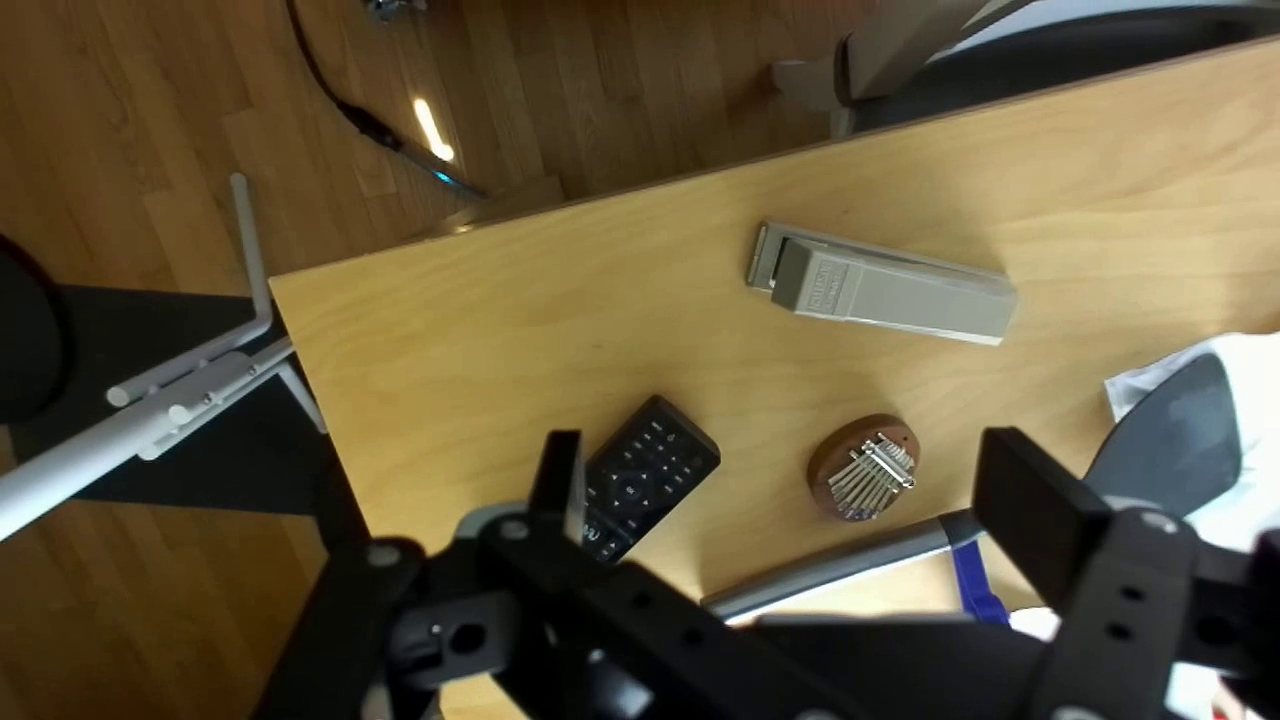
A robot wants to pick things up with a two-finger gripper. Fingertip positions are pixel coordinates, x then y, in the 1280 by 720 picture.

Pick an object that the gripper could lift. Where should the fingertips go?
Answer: [[870, 335], [903, 239]]

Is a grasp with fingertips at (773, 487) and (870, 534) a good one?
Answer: No

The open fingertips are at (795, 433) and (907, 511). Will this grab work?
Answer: Yes

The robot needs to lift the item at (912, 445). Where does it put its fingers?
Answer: [[834, 405], [892, 518]]

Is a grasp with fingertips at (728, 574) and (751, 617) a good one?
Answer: No

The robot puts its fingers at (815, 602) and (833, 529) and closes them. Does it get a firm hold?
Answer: Yes

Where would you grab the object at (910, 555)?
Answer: [[817, 534], [850, 591]]

